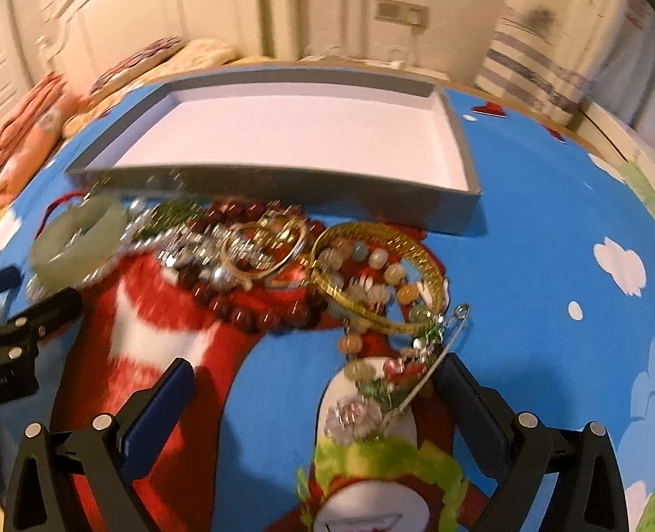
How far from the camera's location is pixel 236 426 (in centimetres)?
9.6

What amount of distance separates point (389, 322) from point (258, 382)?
5.8cm

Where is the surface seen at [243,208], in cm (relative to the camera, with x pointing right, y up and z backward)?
(-4.6, 3.2, -15.3)

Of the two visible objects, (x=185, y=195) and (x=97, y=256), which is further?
(x=185, y=195)

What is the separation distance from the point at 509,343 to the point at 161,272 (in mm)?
180

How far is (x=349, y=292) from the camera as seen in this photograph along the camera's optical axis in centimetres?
12.4

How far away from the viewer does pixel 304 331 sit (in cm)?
12.0

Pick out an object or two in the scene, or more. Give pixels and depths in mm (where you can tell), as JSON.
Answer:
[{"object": "ribbed gold bangle", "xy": [379, 275]}, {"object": "long silver pin", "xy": [442, 352], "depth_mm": 101}]

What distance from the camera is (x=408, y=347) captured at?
0.359ft

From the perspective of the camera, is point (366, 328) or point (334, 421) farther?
point (366, 328)

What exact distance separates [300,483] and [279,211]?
12.8cm

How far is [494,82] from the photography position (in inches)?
20.84

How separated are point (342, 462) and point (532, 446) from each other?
0.223 ft

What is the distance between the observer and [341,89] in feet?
0.797

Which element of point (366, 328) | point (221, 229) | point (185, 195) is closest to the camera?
point (366, 328)

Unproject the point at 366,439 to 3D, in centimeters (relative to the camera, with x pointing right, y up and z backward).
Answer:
(1.5, -6.1, -8.9)

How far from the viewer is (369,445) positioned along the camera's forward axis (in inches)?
3.66

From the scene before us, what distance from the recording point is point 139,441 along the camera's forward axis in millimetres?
59
